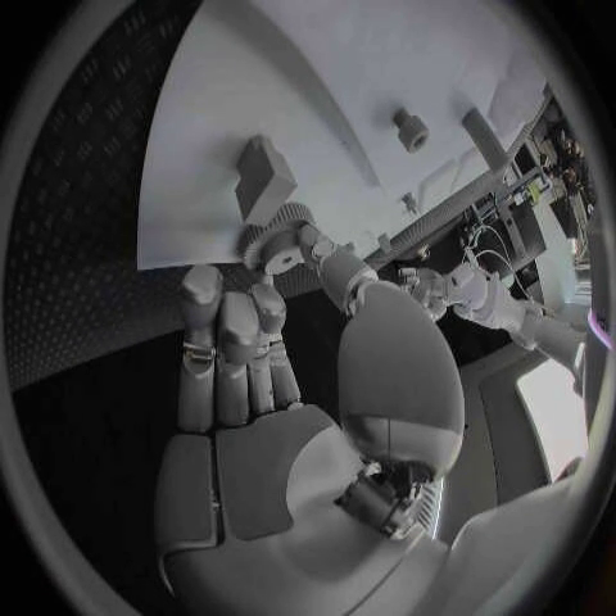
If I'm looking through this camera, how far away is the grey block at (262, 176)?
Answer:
5.7 cm
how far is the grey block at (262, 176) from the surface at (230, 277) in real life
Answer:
12.2 cm
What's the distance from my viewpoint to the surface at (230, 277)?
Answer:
16.4 cm
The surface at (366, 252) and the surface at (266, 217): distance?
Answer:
31.1 cm
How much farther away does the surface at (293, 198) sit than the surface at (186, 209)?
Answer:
3.4 cm
